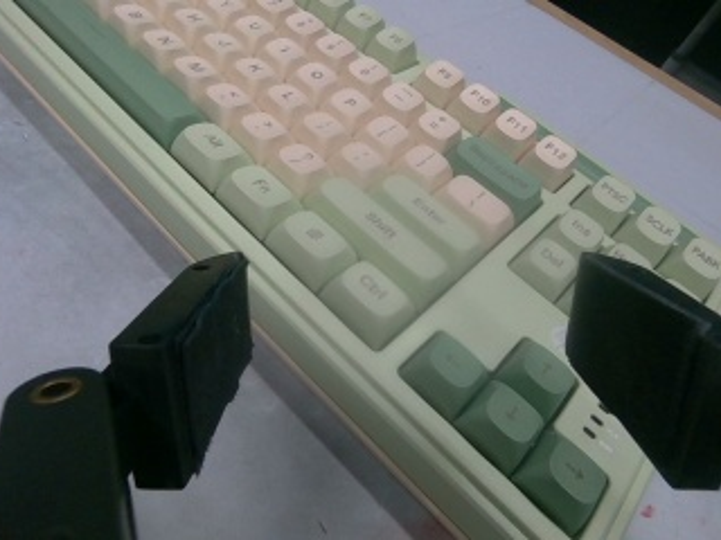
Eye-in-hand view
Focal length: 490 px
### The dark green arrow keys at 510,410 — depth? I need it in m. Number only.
0.121

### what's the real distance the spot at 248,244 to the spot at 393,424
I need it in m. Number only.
0.065

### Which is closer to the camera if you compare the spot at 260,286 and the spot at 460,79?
spot at 260,286

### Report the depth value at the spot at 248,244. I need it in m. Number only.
0.142

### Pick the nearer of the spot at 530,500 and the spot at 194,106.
spot at 530,500

